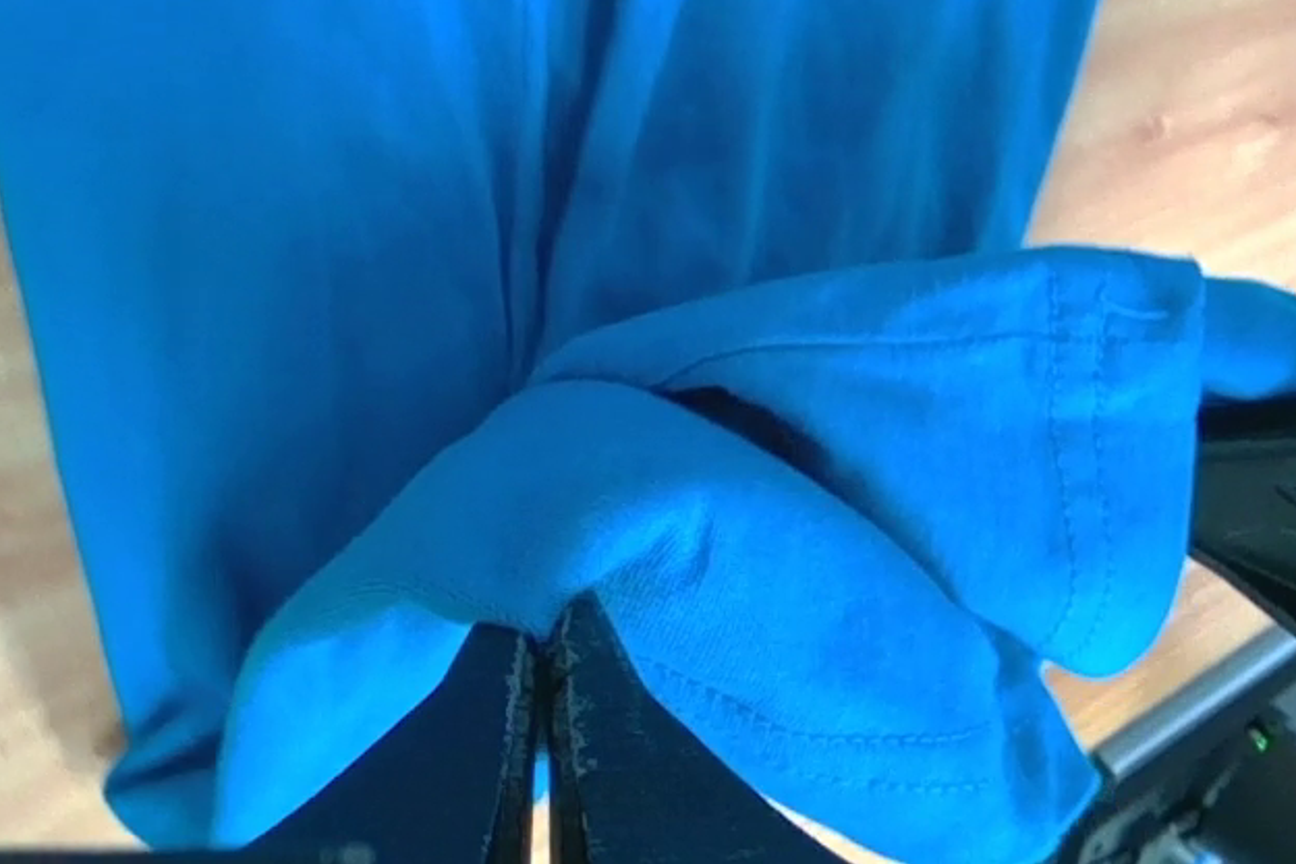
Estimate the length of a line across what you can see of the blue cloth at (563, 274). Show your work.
Physical size ≈ 16.1 cm
Endpoints: (19, 274), (1197, 274)
Apparent size = 1197 − 19 = 1178 px
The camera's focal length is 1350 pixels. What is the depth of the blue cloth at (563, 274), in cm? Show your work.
Depth = focal length × physical size ÷ apparent size = 1350 × 16.1 ÷ 1178 = 18.5 cm
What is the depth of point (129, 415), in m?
0.19
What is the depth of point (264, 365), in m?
0.20
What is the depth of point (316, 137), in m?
0.19
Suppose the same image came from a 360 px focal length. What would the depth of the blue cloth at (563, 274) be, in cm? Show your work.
Depth = focal length × physical size ÷ apparent size = 360 × 16.1 ÷ 1178 = 4.9 cm
